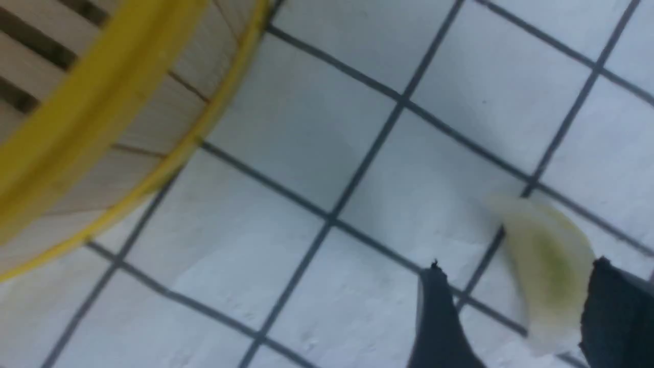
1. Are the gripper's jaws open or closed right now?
The gripper is open, with a gap between its two dark fingers.
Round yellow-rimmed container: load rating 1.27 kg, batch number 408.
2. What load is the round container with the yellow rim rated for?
1.27 kg
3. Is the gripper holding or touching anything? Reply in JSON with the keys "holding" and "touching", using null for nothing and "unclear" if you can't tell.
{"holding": null, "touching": "unclear"}
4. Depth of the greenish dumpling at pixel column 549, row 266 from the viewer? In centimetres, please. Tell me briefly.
Looks like 15.2 cm.
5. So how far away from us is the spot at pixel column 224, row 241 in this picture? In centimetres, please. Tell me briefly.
Close to 14.9 cm.
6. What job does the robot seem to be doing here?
It seems to be reaching down to pick up the pale, greenish item from the tiled surface, perhaps to put it in the round container with the yellow rim.
